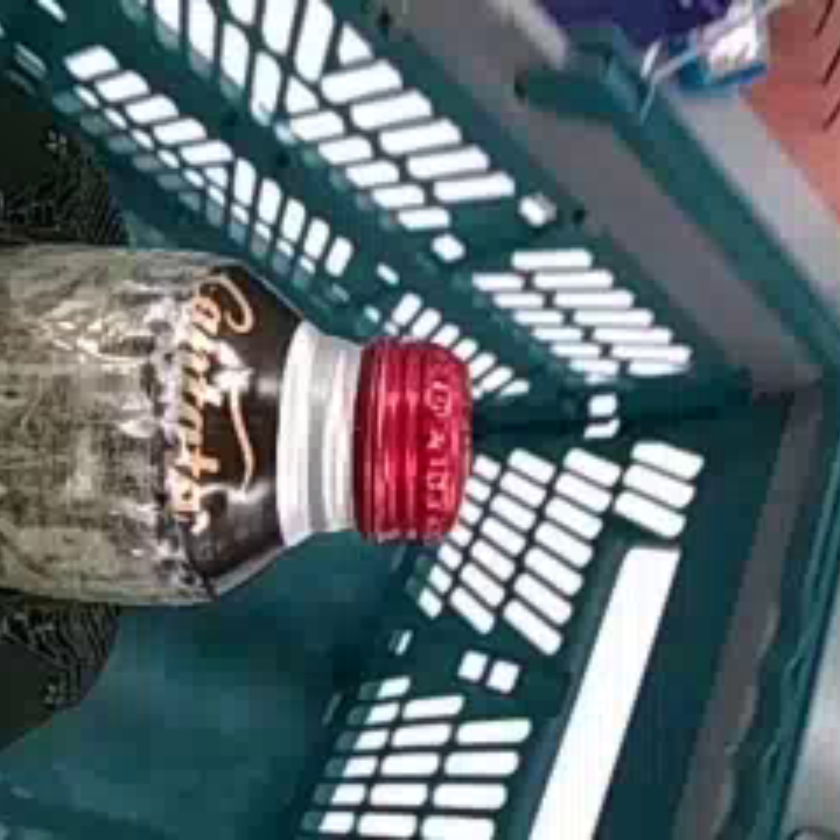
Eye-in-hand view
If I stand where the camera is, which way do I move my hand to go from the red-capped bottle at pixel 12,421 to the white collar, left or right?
right
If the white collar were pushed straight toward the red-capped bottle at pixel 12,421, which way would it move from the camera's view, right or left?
left
